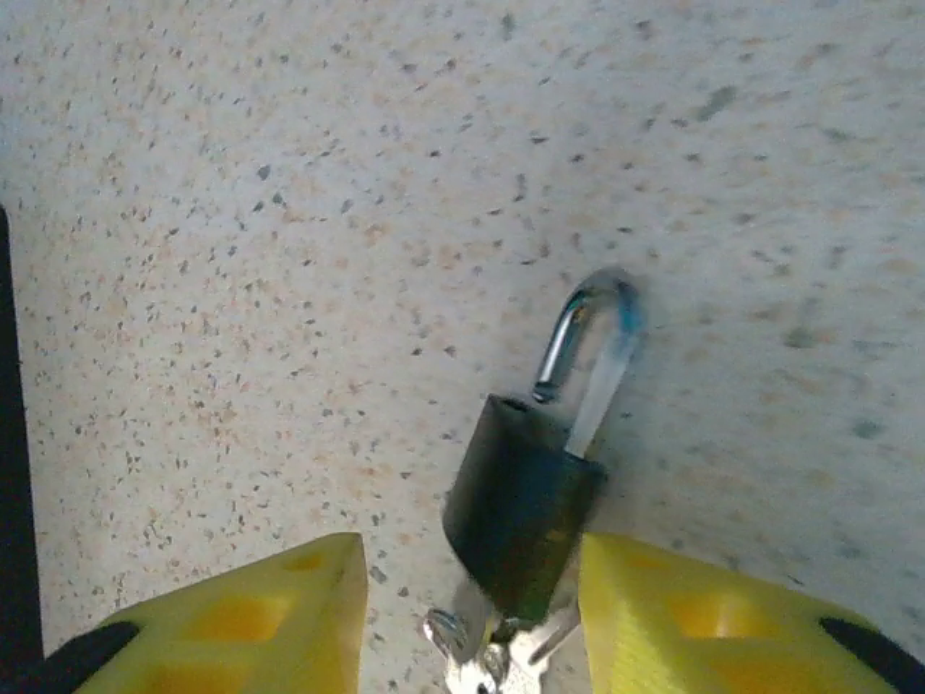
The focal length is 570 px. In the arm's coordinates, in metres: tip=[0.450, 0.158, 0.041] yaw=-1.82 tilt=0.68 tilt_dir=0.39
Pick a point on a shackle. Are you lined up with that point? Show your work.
Shackle: pixel (560, 346)
Going straight down, the gripper lands at: (495, 548)
Error right in the image ≈ 0.009 m
Error up in the image ≈ 0.036 m
Image right, in the arm's axes = (cos(yaw), sin(yaw)) = (cos(-1.82), sin(-1.82)) = (-0.247, -0.969)
Image up, in the arm's axes = (-sin(yaw), cos(yaw)) = (0.969, -0.247)
Move = error right * image right + error up * image up = 0.009 * (-0.247, -0.969) + 0.036 * (0.969, -0.247) = (0.033, -0.018) m
Goal = tip + move = (0.450, 0.158) + (0.033, -0.018) = (0.483, 0.140) m
Length of the move = sqrt(0.033^2 + (-0.018)^2) = 0.038 m
Lined up (within 0.02 m)? 0.038 >= 0.02, so no
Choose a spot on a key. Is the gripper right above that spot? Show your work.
Key: pixel (484, 655)
Going straight down, the gripper lands at: (495, 548)
Error right in the image ≈ -0.009 m
Error up in the image ≈ -0.028 m
Image right, in the arm's axes = (cos(yaw), sin(yaw)) = (cos(-1.82), sin(-1.82)) = (-0.247, -0.969)
Image up, in the arm's axes = (-sin(yaw), cos(yaw)) = (0.969, -0.247)
Move = error right * image right + error up * image up = -0.009 * (-0.247, -0.969) + (-0.028) * (0.969, -0.247) = (-0.025, 0.016) m
Goal = tip + move = (0.450, 0.158) + (-0.025, 0.016) = (0.425, 0.174) m
Length of the move = sqrt((-0.025)^2 + 0.016^2) = 0.030 m
Lined up (within 0.02 m)? 0.030 >= 0.02, so no
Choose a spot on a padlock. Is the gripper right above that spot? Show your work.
Padlock: pixel (523, 499)
Going straight down, the gripper lands at: (495, 548)
Error right in the image ≈ 0.007 m
Error up in the image ≈ 0.009 m
Image right, in the arm's axes = (cos(yaw), sin(yaw)) = (cos(-1.82), sin(-1.82)) = (-0.247, -0.969)
Image up, in the arm's axes = (-sin(yaw), cos(yaw)) = (0.969, -0.247)
Move = error right * image right + error up * image up = 0.007 * (-0.247, -0.969) + 0.009 * (0.969, -0.247) = (0.007, -0.009) m
Goal = tip + move = (0.450, 0.158) + (0.007, -0.009) = (0.457, 0.149) m
Length of the move = sqrt(0.007^2 + (-0.009)^2) = 0.011 m
Lined up (within 0.02 m)? 0.011 < 0.02, so yes
